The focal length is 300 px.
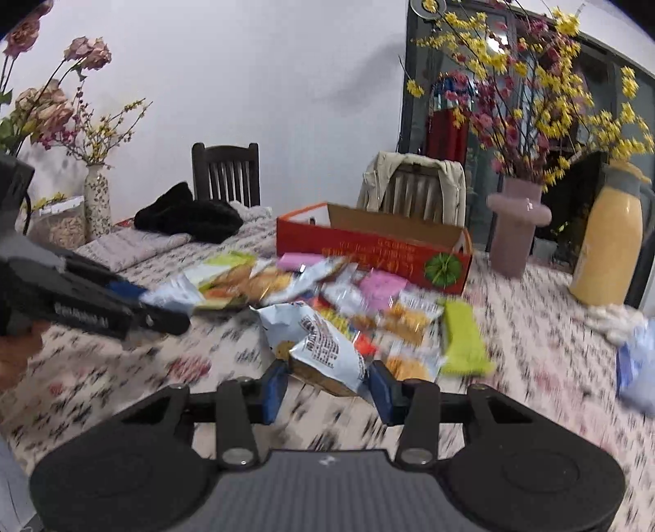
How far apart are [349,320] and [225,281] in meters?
0.18

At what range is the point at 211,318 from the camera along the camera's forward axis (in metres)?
0.33

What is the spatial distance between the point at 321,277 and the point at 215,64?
1.11 meters

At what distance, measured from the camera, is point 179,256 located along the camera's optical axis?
20.09 inches

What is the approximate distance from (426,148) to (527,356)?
4.595 ft

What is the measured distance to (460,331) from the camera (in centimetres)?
31.2

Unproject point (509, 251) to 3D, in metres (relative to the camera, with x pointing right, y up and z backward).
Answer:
(0.369, 0.089, -0.538)

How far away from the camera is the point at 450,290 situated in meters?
0.43

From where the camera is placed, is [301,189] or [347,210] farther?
[301,189]

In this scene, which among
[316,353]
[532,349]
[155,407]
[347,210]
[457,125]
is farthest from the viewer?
[347,210]

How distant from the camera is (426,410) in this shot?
0.08 m

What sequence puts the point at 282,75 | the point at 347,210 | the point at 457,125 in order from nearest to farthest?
the point at 457,125 < the point at 347,210 < the point at 282,75

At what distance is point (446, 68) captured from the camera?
1461 mm

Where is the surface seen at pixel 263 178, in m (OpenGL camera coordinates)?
(-0.332, 0.598, -1.455)

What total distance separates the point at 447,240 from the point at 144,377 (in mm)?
597

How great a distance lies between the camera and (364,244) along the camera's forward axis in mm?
461

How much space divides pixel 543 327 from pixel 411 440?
42.5 centimetres

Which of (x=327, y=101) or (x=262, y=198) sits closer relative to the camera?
(x=262, y=198)

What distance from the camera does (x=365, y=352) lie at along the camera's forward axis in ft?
0.91

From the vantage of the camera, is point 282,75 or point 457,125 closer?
point 457,125

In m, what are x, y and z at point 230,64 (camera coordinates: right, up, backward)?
(-0.407, 0.964, -0.949)

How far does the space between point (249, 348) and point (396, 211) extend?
127.4 centimetres

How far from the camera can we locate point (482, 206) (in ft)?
6.43
